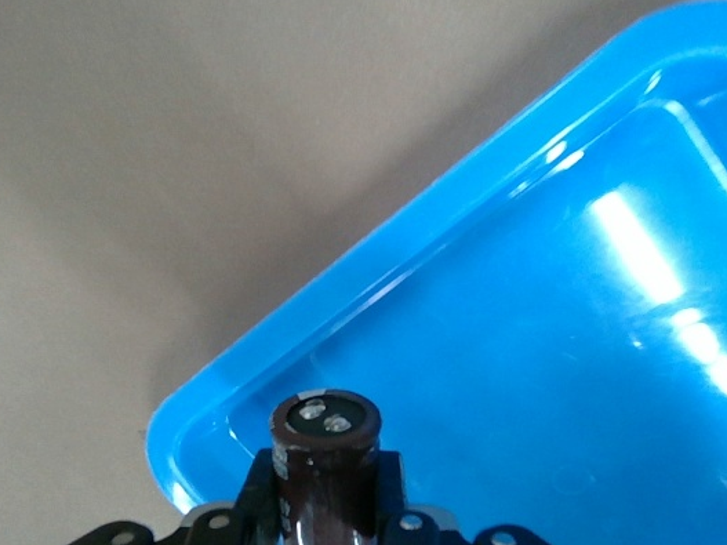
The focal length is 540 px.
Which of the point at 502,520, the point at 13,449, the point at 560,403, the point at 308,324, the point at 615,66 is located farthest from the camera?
the point at 13,449

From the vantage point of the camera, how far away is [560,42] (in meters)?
0.18

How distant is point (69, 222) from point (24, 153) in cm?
3.1

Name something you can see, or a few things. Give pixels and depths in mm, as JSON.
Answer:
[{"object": "dark brown cylindrical electrolytic capacitor", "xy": [326, 479], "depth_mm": 133}, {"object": "tray", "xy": [689, 417], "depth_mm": 205}]

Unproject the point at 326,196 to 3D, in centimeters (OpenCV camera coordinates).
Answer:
(-1.4, -2.8, 20.3)

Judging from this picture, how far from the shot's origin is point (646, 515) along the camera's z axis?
0.22 meters

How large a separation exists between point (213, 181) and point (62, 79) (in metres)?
0.07

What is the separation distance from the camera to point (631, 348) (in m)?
0.20

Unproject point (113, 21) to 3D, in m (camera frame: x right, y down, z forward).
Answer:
(-0.090, -0.090, 0.195)

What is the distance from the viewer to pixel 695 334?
0.20 meters

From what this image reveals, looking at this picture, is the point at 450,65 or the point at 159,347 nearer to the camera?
the point at 450,65

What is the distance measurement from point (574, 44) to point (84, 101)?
178 mm

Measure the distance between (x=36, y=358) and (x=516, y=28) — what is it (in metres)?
0.24

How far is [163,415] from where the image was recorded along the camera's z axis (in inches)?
7.93

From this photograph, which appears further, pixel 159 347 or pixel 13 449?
pixel 13 449

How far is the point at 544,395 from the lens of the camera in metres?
0.21

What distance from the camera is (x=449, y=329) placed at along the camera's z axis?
0.21 metres

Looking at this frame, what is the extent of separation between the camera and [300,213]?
206 millimetres
